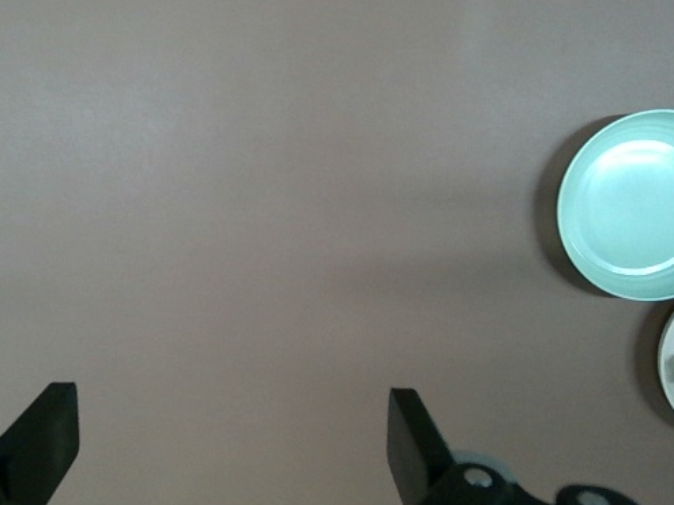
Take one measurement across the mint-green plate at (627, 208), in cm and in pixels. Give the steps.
Actual size ≈ 19.1 cm
Edges: (627, 116), (627, 297)
Apparent size = 297 - 116 = 181 px
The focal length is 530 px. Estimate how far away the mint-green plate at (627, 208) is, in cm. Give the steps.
Distance from the camera = focal length × actual size / apparent size = 530 × 19.1 / 181 = 55.9 cm
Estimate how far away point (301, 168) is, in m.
0.567
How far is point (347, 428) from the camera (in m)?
0.598
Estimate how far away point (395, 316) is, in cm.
58.3
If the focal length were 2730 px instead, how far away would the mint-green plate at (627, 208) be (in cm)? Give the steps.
Distance from the camera = focal length × actual size / apparent size = 2730 × 19.1 / 181 = 288.1 cm
